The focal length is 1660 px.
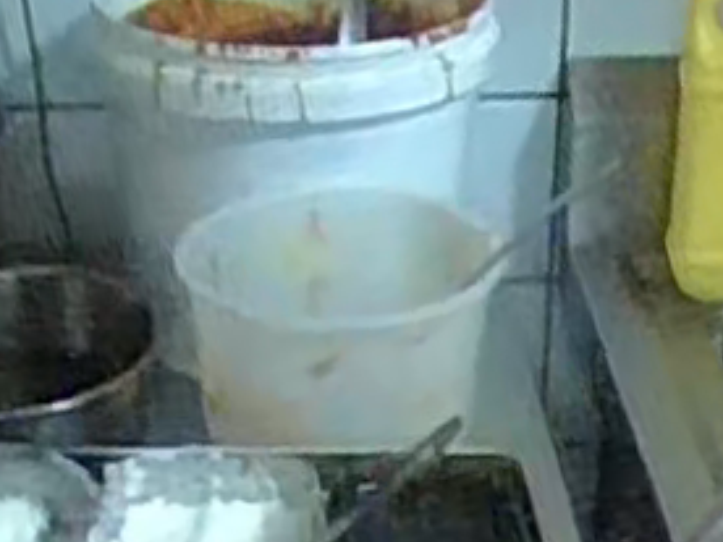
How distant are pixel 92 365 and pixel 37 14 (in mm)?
347

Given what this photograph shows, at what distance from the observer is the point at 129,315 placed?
100.2 centimetres

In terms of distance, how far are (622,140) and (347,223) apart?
294 mm

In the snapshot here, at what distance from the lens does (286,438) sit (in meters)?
0.867

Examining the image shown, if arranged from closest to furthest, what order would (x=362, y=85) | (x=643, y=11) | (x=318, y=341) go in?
(x=318, y=341)
(x=362, y=85)
(x=643, y=11)

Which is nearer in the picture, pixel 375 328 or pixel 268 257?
pixel 375 328

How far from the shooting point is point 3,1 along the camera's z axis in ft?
3.977

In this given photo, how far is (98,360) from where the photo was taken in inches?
39.89

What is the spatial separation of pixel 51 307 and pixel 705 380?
419 mm

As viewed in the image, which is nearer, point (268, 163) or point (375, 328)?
point (375, 328)

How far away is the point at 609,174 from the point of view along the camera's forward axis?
1.161 meters

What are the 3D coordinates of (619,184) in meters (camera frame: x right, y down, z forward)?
(0.180, -0.060, 1.158)

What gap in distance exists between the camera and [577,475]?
49.38 inches

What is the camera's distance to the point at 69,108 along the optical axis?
4.001ft

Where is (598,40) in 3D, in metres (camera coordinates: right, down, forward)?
(0.167, -0.162, 1.172)

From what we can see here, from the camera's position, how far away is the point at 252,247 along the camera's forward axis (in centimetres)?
93.5

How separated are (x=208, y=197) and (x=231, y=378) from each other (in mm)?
151

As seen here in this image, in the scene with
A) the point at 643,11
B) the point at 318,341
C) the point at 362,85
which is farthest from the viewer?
the point at 643,11

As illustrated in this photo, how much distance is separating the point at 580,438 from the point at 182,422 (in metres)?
0.361

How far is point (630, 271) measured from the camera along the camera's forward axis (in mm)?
1167

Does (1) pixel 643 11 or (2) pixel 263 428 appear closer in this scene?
(2) pixel 263 428

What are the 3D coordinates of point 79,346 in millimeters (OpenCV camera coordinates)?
(-172, 46, 1007)

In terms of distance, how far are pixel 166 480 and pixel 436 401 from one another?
5.80 inches
